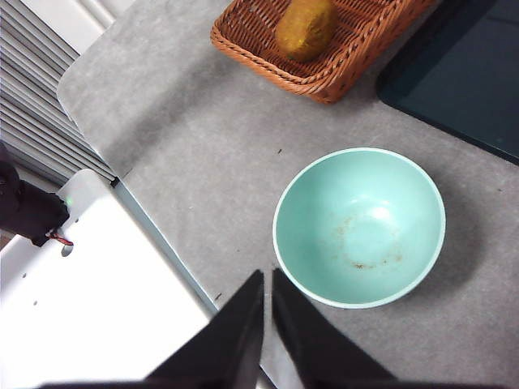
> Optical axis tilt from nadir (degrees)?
36
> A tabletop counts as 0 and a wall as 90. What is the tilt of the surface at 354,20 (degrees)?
1
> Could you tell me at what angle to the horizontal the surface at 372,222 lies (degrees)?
4
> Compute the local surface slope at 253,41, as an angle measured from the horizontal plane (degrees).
57
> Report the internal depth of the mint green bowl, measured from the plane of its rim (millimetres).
53
